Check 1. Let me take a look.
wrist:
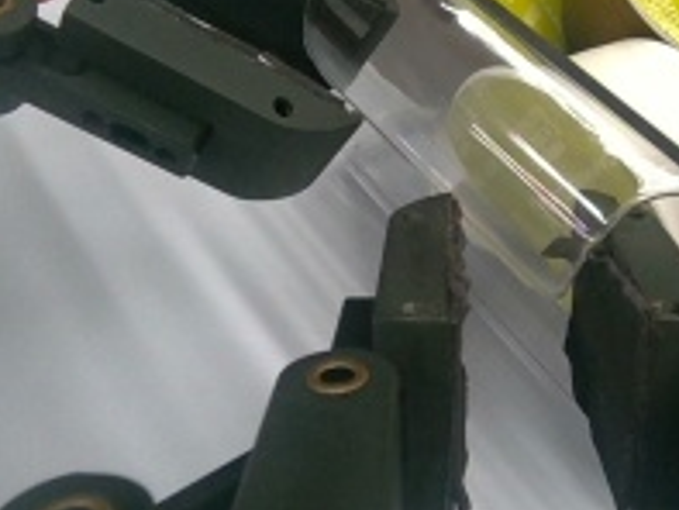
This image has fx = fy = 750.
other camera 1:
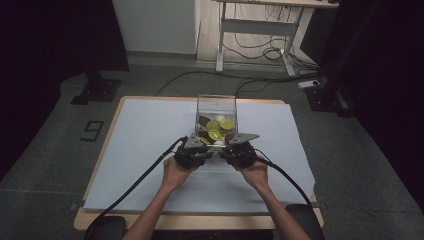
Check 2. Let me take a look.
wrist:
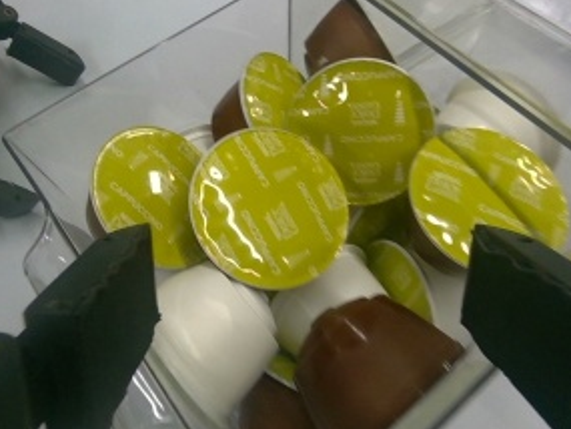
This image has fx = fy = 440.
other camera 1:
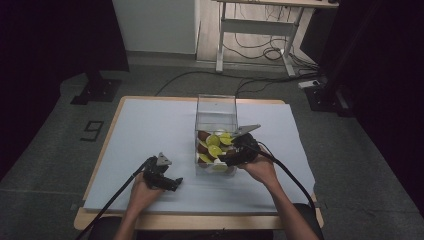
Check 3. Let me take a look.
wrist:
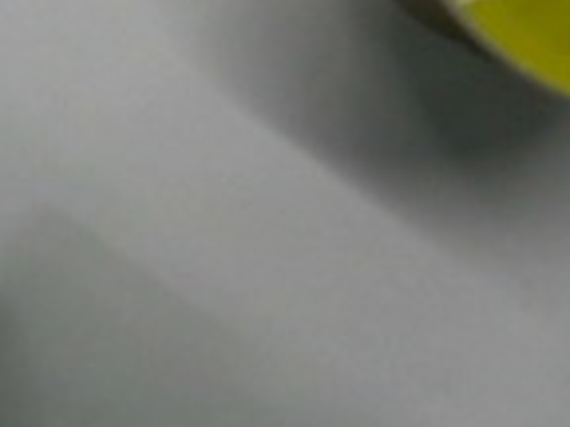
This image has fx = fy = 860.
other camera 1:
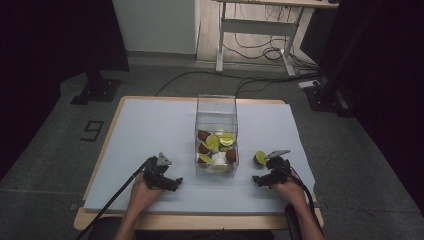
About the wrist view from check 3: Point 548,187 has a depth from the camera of 0.102 m.
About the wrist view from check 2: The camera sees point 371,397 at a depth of 0.104 m.
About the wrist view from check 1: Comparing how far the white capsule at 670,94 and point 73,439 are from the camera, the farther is point 73,439.
